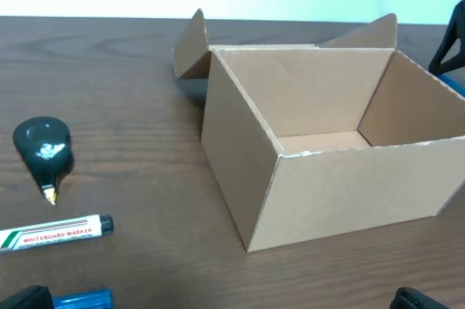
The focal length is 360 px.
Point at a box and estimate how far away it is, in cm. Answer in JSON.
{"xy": [341, 177], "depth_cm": 24.3}
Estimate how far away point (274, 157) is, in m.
0.216
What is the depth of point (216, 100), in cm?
30.1
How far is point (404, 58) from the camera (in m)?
0.341
